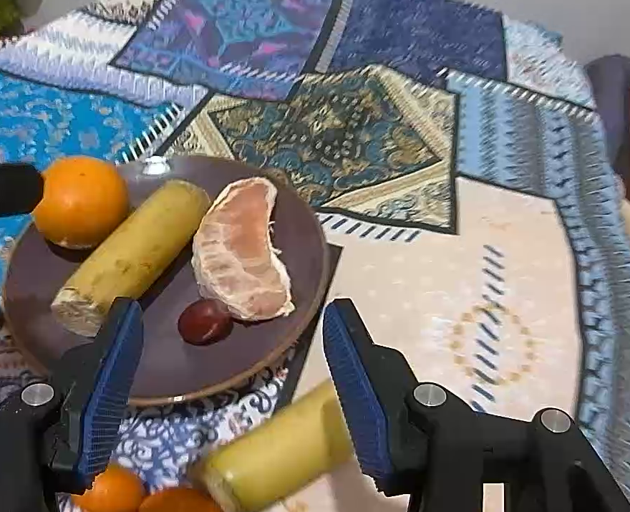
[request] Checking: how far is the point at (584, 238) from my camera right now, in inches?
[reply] approximately 11.6 inches
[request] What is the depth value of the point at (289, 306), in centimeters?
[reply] approximately 22.7 centimeters
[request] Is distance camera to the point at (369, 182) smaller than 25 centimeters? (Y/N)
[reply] N
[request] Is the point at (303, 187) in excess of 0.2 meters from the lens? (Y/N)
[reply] Y
